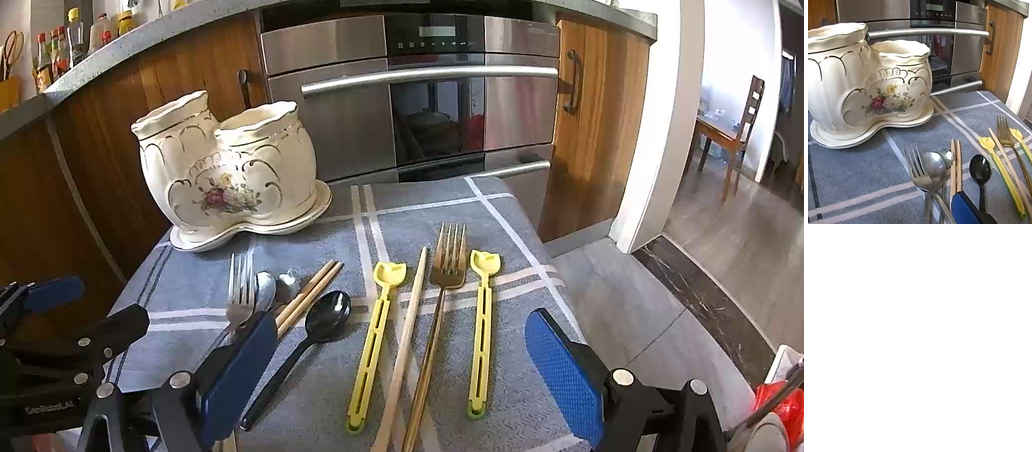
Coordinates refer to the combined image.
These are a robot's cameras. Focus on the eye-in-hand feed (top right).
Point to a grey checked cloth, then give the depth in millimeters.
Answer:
[864,216], 160 millimeters

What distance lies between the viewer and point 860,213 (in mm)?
162

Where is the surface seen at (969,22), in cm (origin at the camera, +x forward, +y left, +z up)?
(64.3, -20.3, 34.1)

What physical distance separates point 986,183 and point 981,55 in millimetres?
684

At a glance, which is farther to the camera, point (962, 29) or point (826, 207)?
point (962, 29)

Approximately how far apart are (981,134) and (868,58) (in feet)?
0.677

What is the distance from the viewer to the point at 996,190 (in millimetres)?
206

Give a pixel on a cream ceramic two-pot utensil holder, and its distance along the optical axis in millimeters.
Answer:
(864, 83), 191 millimeters

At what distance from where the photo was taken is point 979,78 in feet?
2.790

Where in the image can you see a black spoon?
(980, 170)

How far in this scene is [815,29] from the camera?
0.637ft

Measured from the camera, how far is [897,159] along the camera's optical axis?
23.2 centimetres

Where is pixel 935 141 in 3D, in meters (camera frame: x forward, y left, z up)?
(0.271, -0.024, -0.042)

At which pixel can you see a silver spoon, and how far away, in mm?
(933, 167), 224 mm

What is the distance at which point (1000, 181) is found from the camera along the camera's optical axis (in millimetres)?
218

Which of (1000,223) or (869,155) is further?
(869,155)

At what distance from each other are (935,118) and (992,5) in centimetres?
67.5

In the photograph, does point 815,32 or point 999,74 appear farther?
point 999,74

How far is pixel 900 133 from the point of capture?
0.275m

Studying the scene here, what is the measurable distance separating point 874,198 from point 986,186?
13.8cm

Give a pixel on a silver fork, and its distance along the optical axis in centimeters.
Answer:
(922, 181), 20.6 centimeters

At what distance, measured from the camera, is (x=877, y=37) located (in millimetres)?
411
